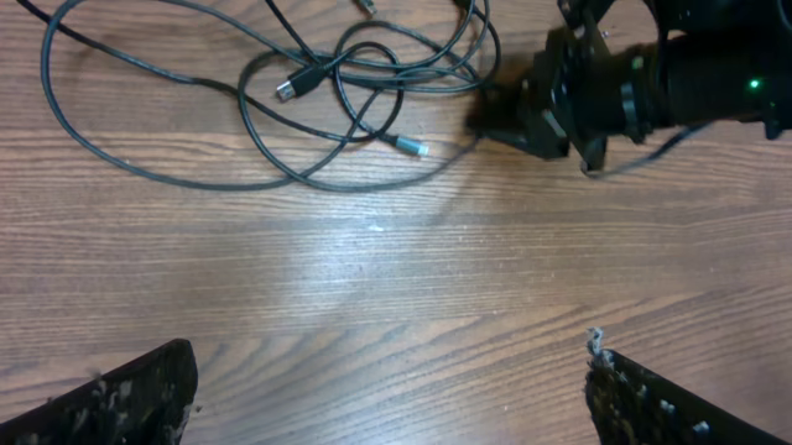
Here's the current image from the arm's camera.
Q1. To point the jaws dead-on at the small plug at <306, 78>, how much should they move horizontally and vertically in the gripper's frame?
A. left by 76 mm, then down by 33 mm B. right by 76 mm, then up by 33 mm C. left by 76 mm, then up by 33 mm D. right by 76 mm, then down by 33 mm
A1. C.

Q2. What is the depth value of the small plug at <306, 78>?
A. 476 mm B. 334 mm
A2. B.

